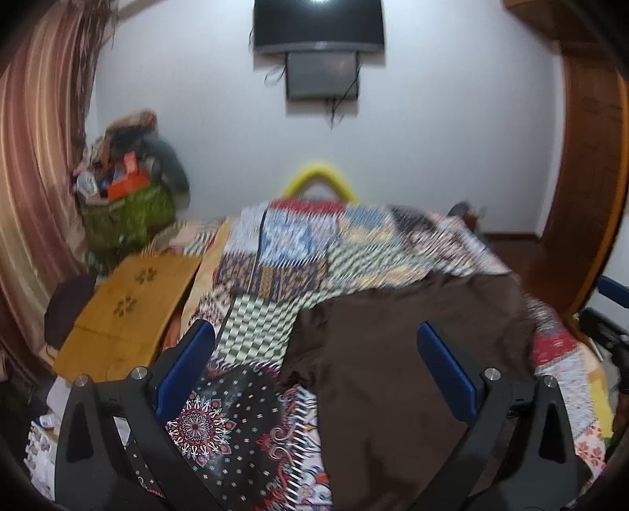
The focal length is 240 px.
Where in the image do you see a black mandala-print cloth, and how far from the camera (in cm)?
[220, 425], 24.3 cm

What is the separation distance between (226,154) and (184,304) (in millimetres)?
1111

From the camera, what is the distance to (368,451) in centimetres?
17.9

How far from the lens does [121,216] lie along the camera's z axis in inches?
40.75

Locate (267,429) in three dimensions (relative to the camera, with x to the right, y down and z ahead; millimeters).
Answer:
(-60, 218, 238)

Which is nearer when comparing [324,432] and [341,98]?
[324,432]

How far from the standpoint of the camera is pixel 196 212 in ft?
5.048

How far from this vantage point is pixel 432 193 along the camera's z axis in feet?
4.930

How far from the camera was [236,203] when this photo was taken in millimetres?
1517

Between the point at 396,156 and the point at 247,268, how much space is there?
4.008 feet

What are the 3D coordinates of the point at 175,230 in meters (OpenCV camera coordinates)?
(-0.598, -0.100, 0.907)

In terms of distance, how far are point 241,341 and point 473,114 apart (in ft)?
5.894

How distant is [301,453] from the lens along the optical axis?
0.207 meters

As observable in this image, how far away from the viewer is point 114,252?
1.143 m

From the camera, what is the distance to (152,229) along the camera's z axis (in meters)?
0.986

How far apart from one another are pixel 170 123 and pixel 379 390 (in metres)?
1.718

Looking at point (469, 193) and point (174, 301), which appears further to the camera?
point (469, 193)

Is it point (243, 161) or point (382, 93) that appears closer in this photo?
point (382, 93)
